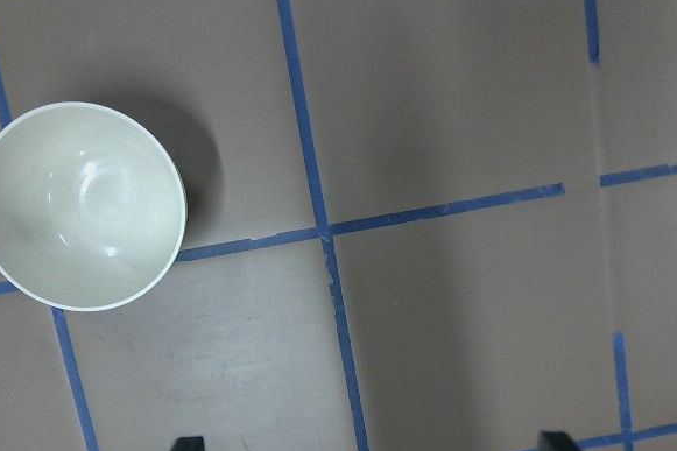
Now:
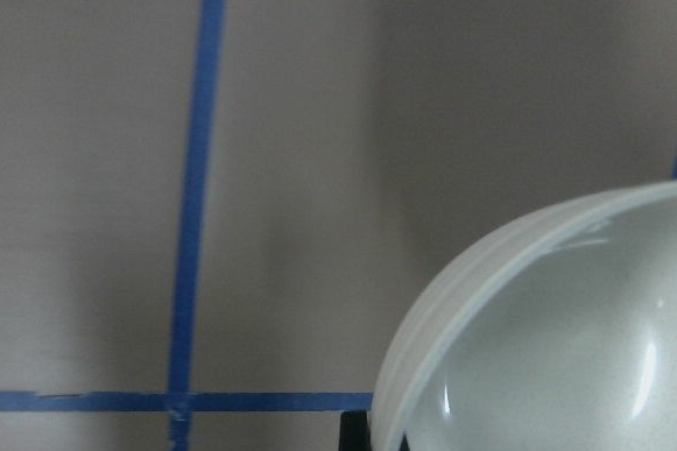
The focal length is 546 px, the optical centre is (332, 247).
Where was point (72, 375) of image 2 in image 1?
[264, 224]
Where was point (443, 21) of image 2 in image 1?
out of view
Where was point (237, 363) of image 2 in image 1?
[351, 199]
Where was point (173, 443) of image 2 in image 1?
[327, 255]
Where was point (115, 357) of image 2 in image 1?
[284, 208]
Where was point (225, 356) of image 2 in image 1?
[344, 196]
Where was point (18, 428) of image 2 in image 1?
[242, 260]
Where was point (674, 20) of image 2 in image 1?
out of view
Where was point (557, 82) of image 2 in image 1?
out of view
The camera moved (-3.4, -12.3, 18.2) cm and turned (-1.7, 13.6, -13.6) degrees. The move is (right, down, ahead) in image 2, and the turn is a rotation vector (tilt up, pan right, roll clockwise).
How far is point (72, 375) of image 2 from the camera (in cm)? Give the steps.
Same point in image 1: (264, 224)
Lens distortion: small
With the camera's turn undone = (264, 224) rotated by (1.7, -13.6, 13.6) degrees = (137, 174)
Disparity in y = 174 - 375 = -201 px
Pixels from centre = 174 - 247 = -73 px
Depth = (focal length × move down - pixels from centre × move ahead) / disparity = (546 × (-12.3) - (-73) × 18.2) / (-201) = (-6715.8 - (-1328.6)) / (-201) = -5387.2 / (-201) = 26.8 cm
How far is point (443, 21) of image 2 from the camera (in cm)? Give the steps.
Same point in image 1: out of view, so can't triangulate
Estimated depth ≈ 25.3 cm
